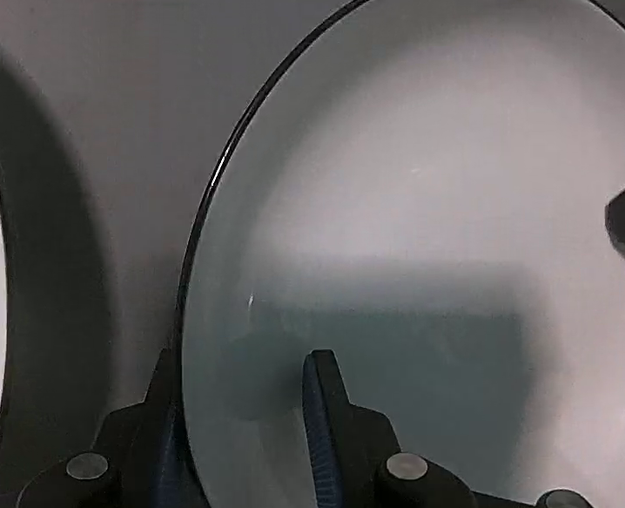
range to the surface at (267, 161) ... 4.2 inches
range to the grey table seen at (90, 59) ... 5.3 inches
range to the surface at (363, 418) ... 3.6 inches
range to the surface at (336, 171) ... 4.7 inches
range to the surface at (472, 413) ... 5.5 inches
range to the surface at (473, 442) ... 5.5 inches
